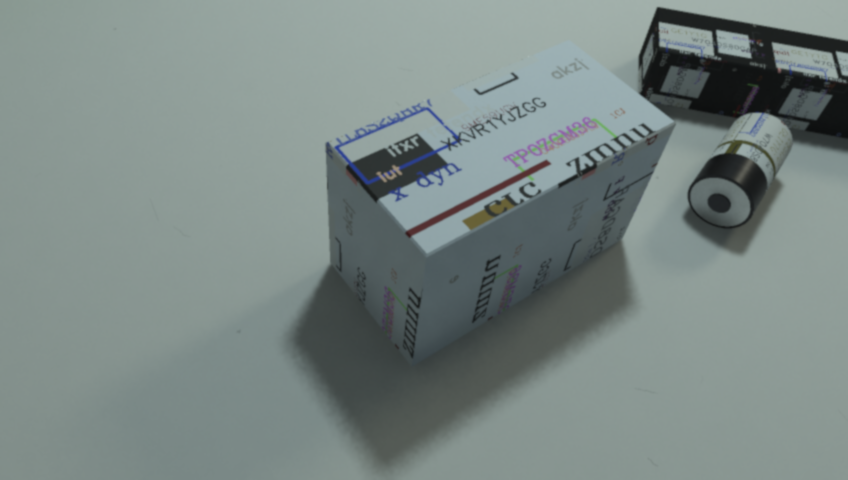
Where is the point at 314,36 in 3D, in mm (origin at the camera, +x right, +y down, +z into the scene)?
(-68, -127, 448)

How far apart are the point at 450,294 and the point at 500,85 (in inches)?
3.70

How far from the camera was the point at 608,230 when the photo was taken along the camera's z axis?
13.47 inches

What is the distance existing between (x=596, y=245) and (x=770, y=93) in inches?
6.24

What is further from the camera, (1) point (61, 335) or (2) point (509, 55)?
(2) point (509, 55)

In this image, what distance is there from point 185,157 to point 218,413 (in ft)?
0.485

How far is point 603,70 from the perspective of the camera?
1.050ft

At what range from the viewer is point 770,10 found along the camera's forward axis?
1.663ft

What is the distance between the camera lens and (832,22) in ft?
1.652

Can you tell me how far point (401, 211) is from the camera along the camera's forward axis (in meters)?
0.259

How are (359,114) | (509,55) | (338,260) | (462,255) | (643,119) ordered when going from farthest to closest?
(509,55) > (359,114) > (338,260) > (643,119) > (462,255)

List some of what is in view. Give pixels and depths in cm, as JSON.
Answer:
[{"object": "battery", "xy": [740, 170], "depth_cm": 35.4}]

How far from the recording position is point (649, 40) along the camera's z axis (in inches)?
17.11

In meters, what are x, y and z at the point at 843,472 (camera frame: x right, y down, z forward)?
(0.171, 0.095, 0.294)

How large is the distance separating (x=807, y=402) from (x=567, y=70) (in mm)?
179

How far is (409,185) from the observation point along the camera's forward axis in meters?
0.268

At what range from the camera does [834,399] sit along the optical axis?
1.035 feet

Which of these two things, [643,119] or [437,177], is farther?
[643,119]
